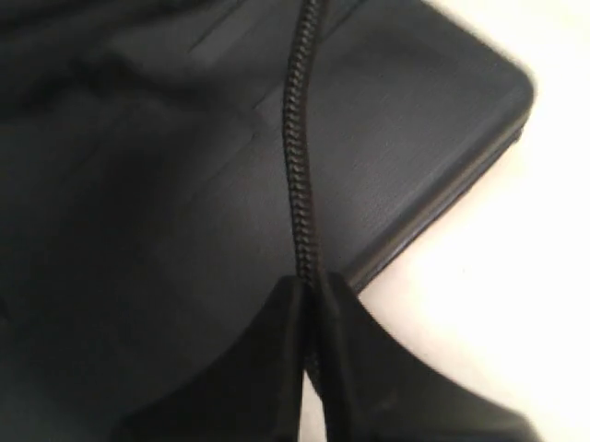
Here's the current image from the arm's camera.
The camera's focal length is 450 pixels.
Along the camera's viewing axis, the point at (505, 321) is 20.2 cm out.
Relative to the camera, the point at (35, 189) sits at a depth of 18.5 cm.
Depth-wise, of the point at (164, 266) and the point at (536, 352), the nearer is the point at (164, 266).
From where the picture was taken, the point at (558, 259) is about 20.4 cm away.
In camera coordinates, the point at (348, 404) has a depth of 6.1 cm.
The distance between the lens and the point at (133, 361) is 16.3 cm.
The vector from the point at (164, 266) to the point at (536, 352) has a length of 16.0 cm.
